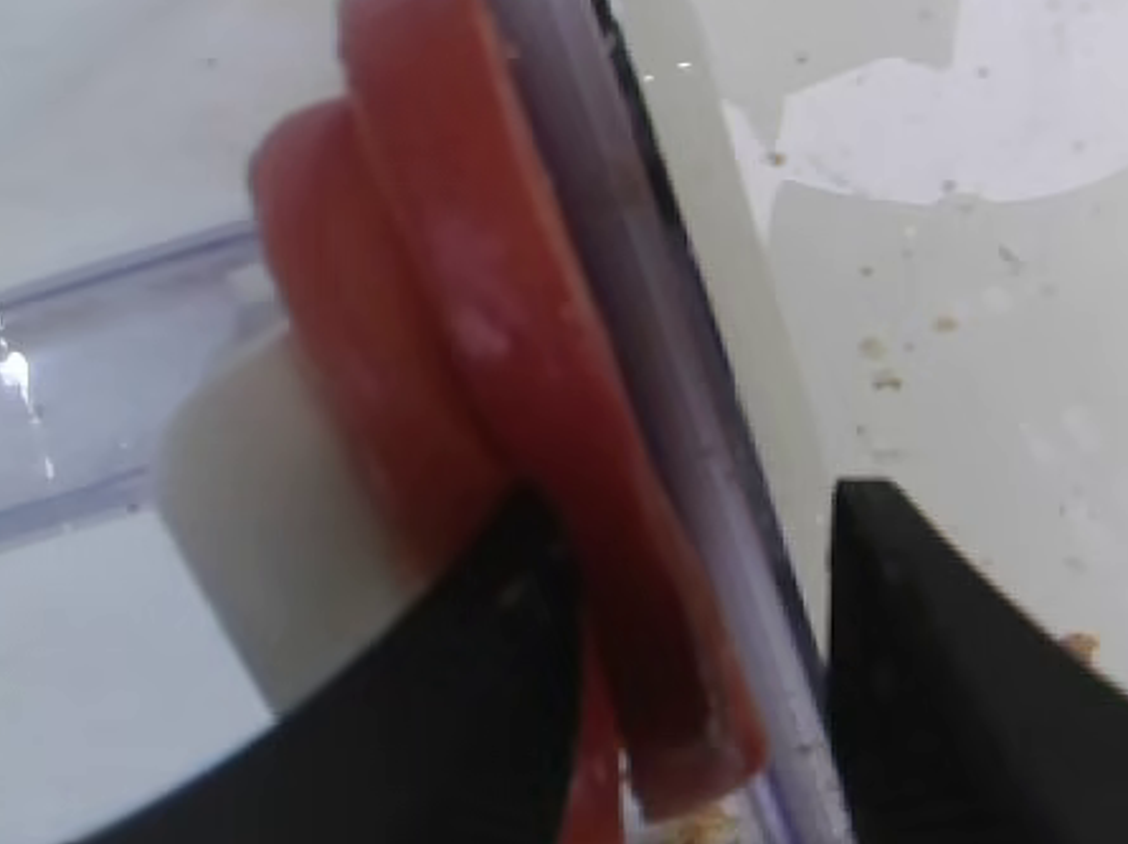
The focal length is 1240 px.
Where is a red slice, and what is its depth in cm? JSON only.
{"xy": [449, 150], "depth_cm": 10.2}
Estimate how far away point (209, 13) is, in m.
0.148
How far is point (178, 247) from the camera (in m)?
0.160
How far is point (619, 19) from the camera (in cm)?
15.1
